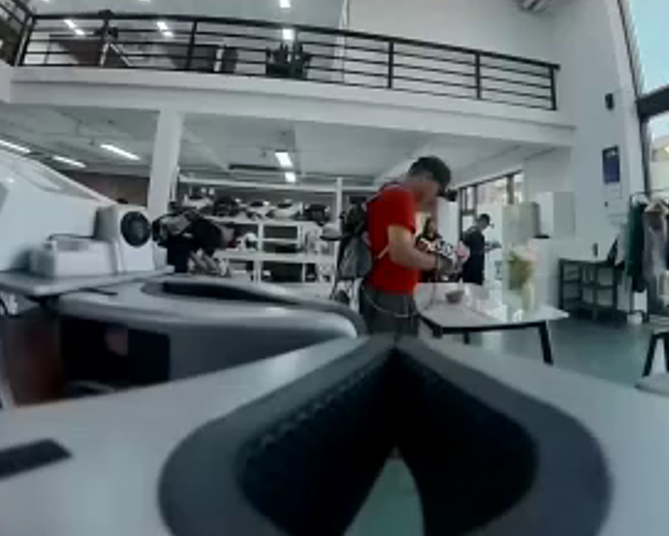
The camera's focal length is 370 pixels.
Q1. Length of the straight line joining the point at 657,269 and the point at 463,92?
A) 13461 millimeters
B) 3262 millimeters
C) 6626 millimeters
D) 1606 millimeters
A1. B) 3262 millimeters

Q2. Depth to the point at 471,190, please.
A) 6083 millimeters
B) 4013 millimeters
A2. A) 6083 millimeters

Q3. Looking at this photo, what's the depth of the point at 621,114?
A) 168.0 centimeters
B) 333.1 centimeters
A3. B) 333.1 centimeters

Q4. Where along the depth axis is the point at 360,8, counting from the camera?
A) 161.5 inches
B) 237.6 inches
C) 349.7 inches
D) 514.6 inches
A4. A) 161.5 inches

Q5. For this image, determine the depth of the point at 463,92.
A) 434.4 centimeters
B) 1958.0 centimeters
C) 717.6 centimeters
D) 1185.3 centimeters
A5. A) 434.4 centimeters

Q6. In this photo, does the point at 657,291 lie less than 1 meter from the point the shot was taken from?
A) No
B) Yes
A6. A) No

